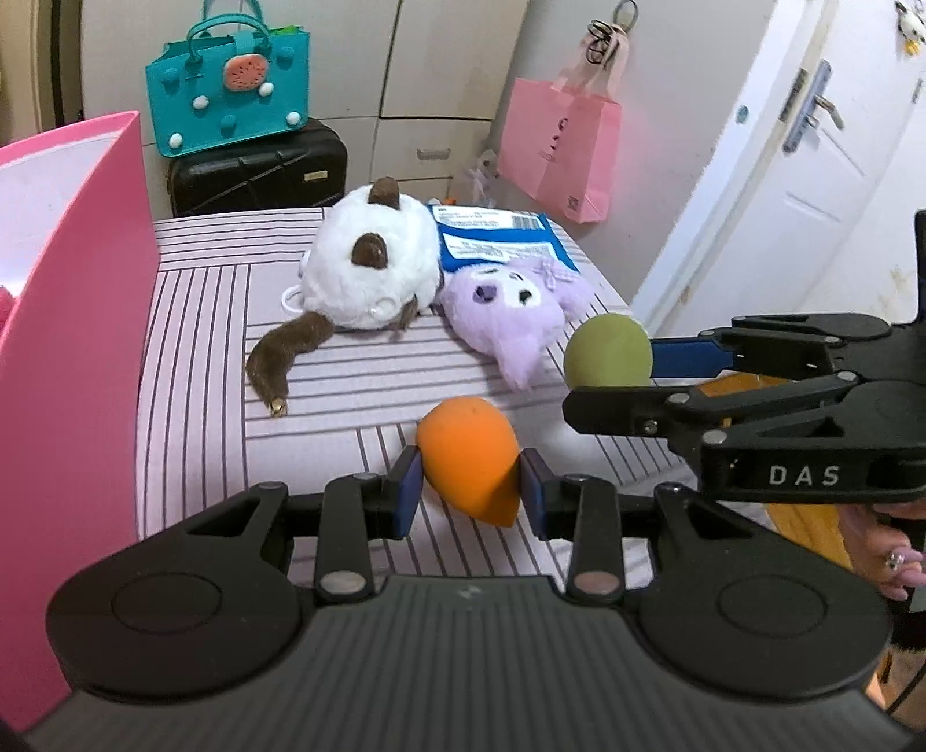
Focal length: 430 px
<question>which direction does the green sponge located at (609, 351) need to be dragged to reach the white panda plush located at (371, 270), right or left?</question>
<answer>Left</answer>
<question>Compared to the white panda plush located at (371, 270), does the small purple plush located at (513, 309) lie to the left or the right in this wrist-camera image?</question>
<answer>Right</answer>
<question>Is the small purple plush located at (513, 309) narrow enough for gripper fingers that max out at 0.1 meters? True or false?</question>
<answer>True</answer>
